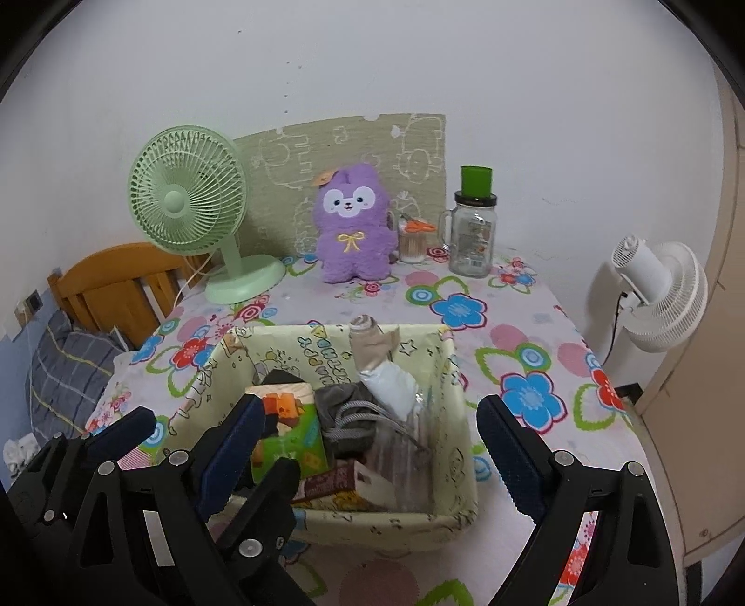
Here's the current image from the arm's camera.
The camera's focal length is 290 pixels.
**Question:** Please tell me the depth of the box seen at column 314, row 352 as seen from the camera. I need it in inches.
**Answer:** The depth is 9.6 in.

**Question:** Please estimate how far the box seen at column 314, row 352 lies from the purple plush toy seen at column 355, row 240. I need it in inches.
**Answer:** Close to 10.7 in.

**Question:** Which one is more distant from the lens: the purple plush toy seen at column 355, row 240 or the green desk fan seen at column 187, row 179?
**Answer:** The purple plush toy is the more distant one.

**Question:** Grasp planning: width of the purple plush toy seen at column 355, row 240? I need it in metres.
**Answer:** About 0.123 m, judging by the image.

